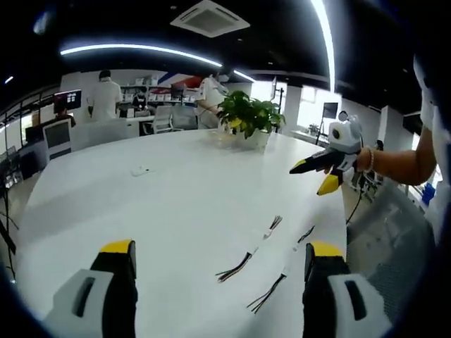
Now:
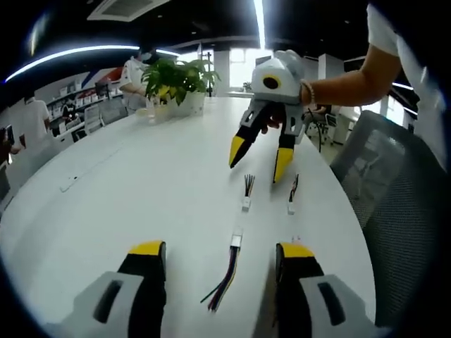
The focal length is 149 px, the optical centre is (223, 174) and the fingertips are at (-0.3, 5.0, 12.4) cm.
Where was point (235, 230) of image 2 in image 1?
[253, 246]
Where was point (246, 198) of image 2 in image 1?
[270, 230]
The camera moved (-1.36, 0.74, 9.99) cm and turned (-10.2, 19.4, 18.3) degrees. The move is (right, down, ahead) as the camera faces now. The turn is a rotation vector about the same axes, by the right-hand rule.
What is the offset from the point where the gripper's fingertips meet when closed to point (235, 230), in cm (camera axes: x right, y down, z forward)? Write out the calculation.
In image 1: (253, 246)
Lens distortion: too large to triangulate
Estimated depth ≈ 15.8 cm
Right of the camera ≈ 1.3 cm
Down from the camera ≈ 6.3 cm
Offset = (right, down, depth) - fingertips = (1.3, 6.3, 15.8) - (-0.3, 5.0, 12.4) = (1.6, 1.3, 3.4) cm
Between the fingers? no
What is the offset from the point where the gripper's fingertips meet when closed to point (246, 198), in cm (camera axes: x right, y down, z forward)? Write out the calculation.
In image 1: (270, 230)
Lens distortion: too large to triangulate
Estimated depth ≈ 19.4 cm
Right of the camera = (x - centre x) · depth / focal length = (246 - 223) · 19.4 / 149 = 3.0 cm
Down from the camera = (y - centre y) · depth / focal length = (198 - 174) · 19.4 / 149 = 3.1 cm
Offset = (right, down, depth) - fingertips = (3.0, 3.1, 19.4) - (-0.3, 5.0, 12.4) = (3.3, -1.9, 7.0) cm
Between the fingers? no
